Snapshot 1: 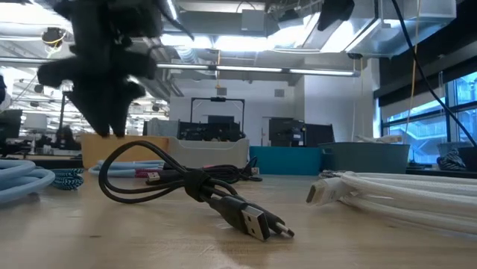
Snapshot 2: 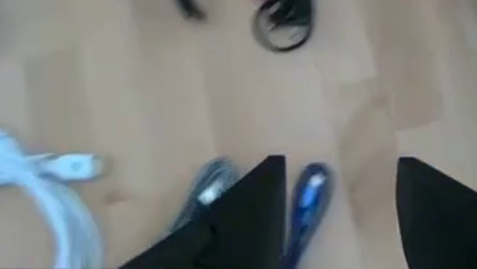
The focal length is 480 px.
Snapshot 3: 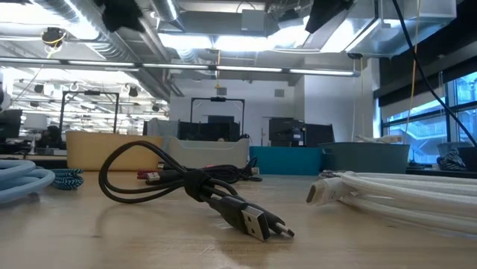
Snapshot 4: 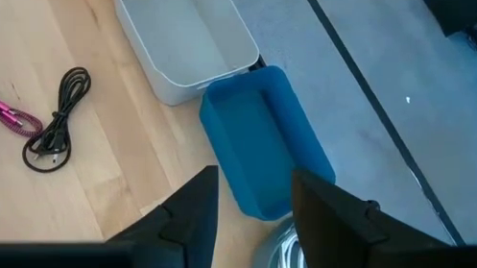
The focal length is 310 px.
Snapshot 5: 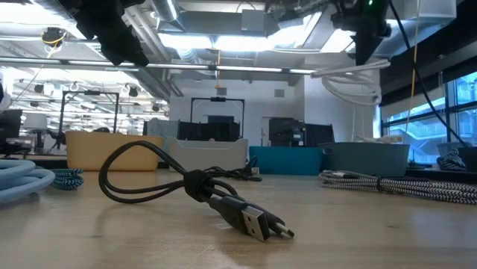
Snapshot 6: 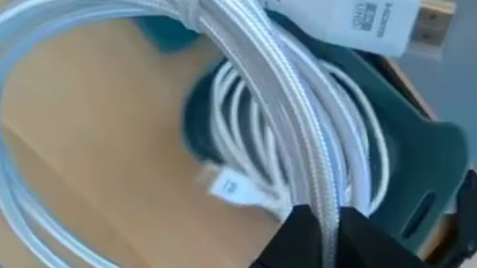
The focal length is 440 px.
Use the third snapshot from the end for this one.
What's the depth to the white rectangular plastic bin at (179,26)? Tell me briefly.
18.6 inches from the camera.
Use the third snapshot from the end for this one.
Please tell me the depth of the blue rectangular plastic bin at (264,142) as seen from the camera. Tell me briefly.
Estimated at 18.5 inches.
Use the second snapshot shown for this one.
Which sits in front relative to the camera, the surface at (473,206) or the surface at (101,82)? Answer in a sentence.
The surface at (473,206) is closest.
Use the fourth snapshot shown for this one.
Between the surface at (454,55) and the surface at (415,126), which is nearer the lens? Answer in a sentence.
The nearer one is the surface at (415,126).
